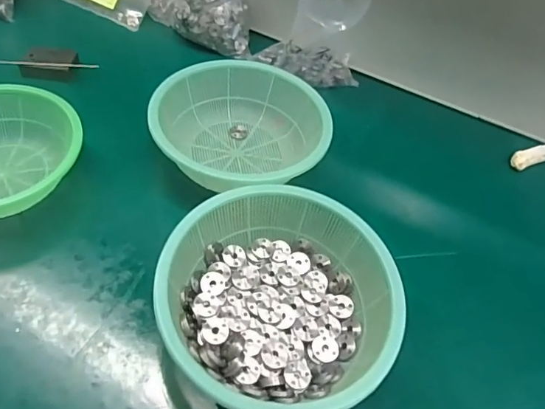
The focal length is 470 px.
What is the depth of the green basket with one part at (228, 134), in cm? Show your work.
Endpoints: (147, 125), (333, 125)
Actual size ~ 20.4 cm
Apparent size = 333 - 147 = 186 px
Depth = focal length * actual size / apparent size = 470 * 20.4 / 186 = 51.5 cm
